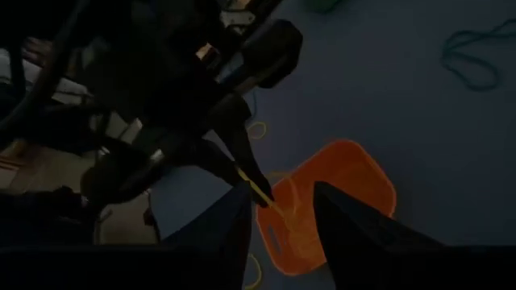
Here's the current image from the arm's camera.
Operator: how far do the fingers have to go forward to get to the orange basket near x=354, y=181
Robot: Approx. 19.7 cm.
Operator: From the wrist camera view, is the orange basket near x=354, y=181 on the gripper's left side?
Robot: No.
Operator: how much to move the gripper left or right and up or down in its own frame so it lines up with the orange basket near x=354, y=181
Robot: 10.7 cm right, 10.1 cm down.
